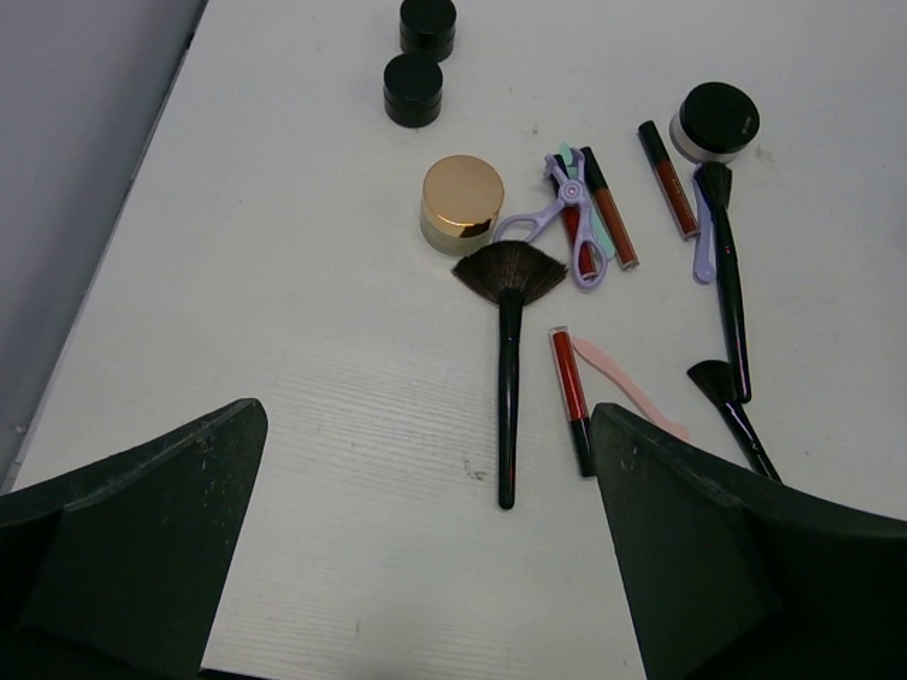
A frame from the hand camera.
Question: how wide is the tan compact, more than 100 mm?
Answer: no

Question: How far is the tan compact at <461, 187> to the fan brush at <508, 272>?
Answer: 68 mm

